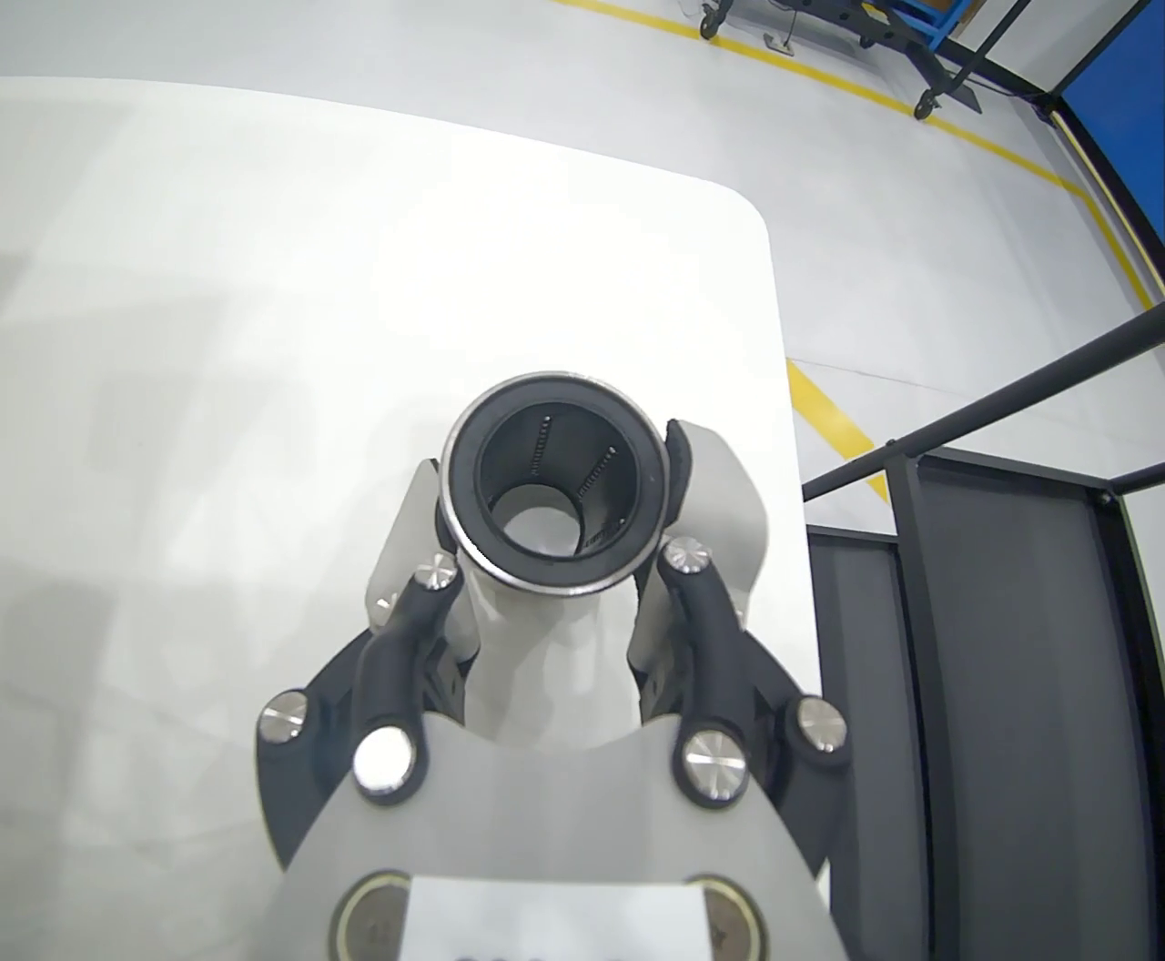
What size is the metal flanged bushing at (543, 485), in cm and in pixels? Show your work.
Actual size ≈ 4.9 cm
Opposite edges: (440, 485), (667, 485)
Size in the image = 667 - 440 = 227 px
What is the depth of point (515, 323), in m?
0.19
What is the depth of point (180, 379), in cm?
15.3
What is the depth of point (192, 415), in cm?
15.0
